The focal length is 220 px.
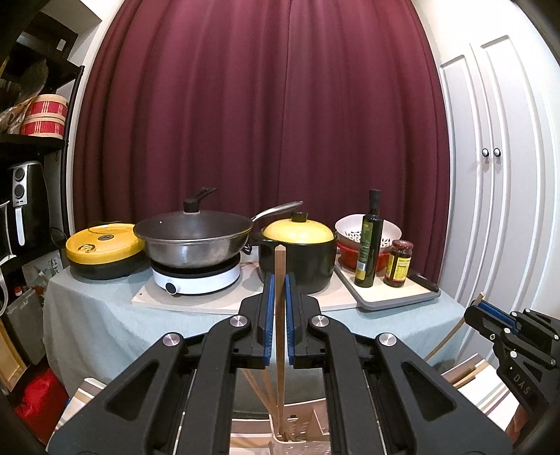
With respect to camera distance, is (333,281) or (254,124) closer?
(333,281)

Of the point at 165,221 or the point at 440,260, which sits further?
the point at 440,260

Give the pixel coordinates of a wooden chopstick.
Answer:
[280, 336]

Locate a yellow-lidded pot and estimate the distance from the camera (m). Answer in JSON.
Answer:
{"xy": [298, 252], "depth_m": 0.516}

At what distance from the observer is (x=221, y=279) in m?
0.508

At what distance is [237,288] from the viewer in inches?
22.05

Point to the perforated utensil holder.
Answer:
[308,434]

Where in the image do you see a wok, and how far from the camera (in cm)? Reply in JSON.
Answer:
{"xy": [194, 238], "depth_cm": 42.4}

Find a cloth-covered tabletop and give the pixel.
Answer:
(91, 315)

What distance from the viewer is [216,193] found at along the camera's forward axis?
0.860 meters

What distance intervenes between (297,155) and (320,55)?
48.7 centimetres

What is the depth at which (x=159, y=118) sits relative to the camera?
0.719 m

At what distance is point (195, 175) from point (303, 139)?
0.471 m

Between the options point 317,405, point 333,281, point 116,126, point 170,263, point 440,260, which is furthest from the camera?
point 440,260

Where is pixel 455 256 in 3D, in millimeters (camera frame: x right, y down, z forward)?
(862, 149, 793)

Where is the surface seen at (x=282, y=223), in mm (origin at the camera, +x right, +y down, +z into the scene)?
(5, -7, 573)

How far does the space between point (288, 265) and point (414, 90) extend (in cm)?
94.0

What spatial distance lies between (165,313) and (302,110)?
2.763ft

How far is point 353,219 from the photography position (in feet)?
2.545

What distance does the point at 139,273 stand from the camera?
534 millimetres

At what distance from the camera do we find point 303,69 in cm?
73.1

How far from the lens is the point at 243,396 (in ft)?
1.123
